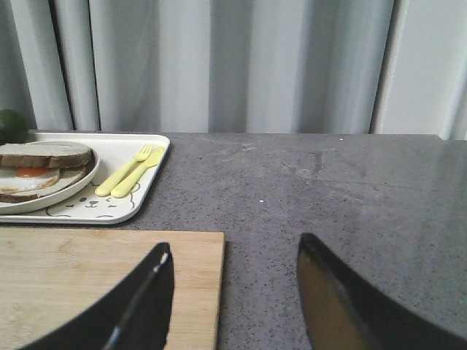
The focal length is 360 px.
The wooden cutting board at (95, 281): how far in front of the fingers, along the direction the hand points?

188mm.

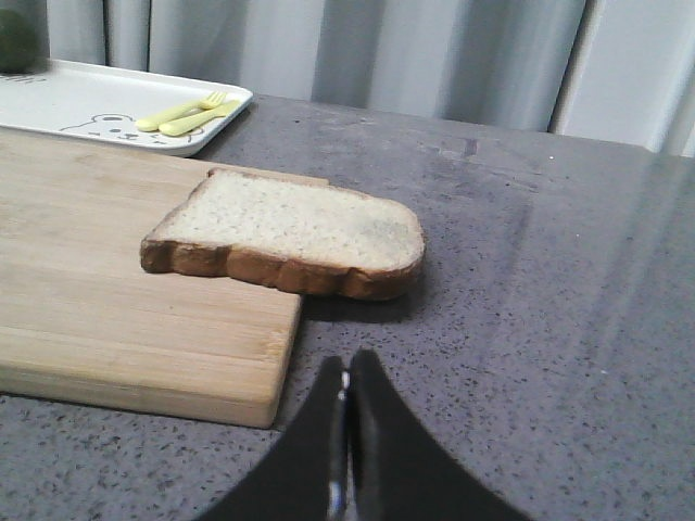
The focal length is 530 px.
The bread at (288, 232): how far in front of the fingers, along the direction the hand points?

166mm.

